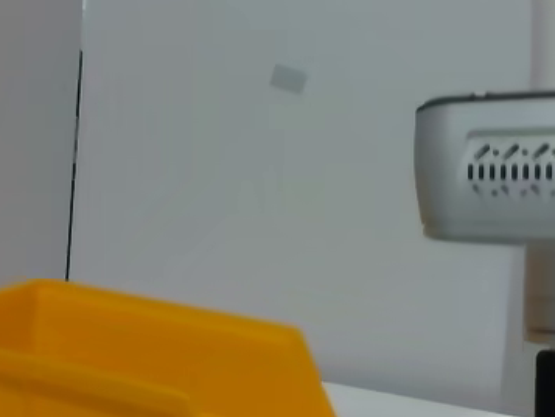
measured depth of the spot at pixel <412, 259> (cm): 84
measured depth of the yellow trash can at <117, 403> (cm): 44
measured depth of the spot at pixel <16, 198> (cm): 78
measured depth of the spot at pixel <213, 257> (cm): 87
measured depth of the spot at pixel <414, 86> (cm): 81
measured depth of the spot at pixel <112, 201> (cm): 88
